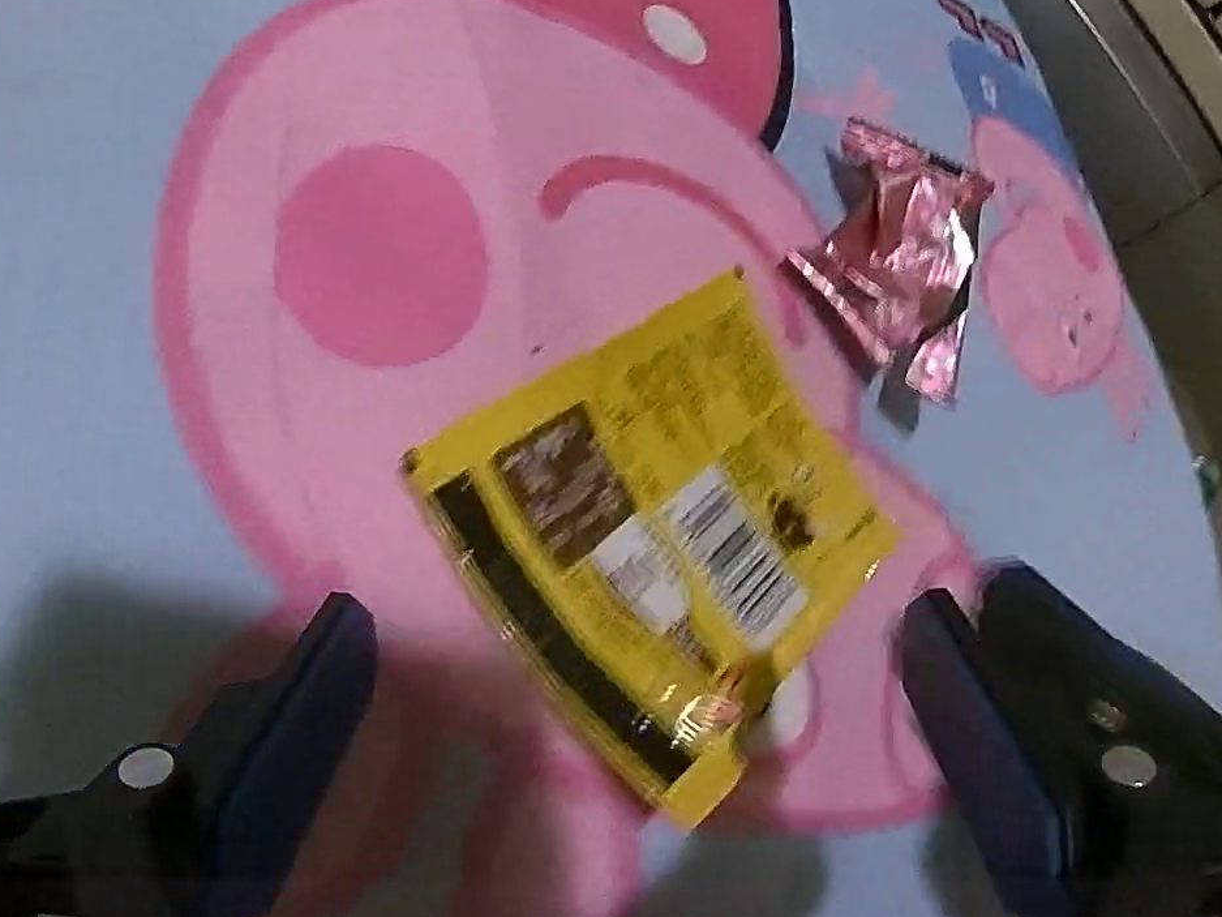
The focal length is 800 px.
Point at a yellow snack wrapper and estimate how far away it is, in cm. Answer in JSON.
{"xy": [651, 513], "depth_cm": 16.1}
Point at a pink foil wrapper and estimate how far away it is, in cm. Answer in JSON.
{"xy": [891, 271], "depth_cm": 22.2}
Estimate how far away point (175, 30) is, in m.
0.138
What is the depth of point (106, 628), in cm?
9.9
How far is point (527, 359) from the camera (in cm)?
15.9
